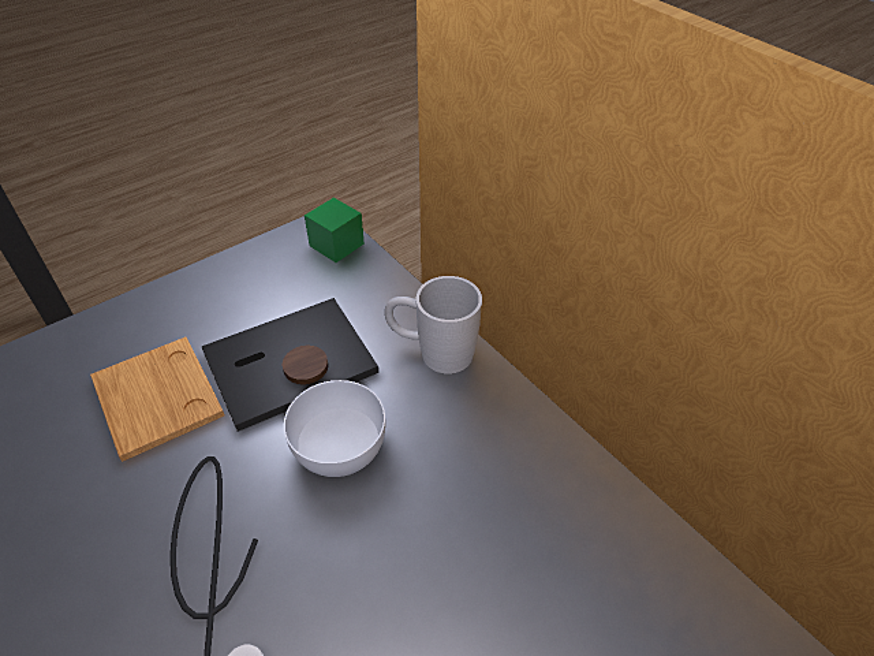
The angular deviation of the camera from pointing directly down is 43 degrees.
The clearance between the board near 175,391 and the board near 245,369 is 0.5 cm.
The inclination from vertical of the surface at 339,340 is 90 degrees.
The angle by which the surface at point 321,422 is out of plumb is 89 degrees.
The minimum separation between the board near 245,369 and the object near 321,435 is 1.9 cm.
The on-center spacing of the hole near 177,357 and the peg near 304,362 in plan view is 15.1 cm.
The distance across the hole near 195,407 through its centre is 2.4 cm.
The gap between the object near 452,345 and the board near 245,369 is 3.7 cm.
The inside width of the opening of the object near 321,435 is 9.8 cm.
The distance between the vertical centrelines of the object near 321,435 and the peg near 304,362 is 10.5 cm.
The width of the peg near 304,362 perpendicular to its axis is 5.0 cm.
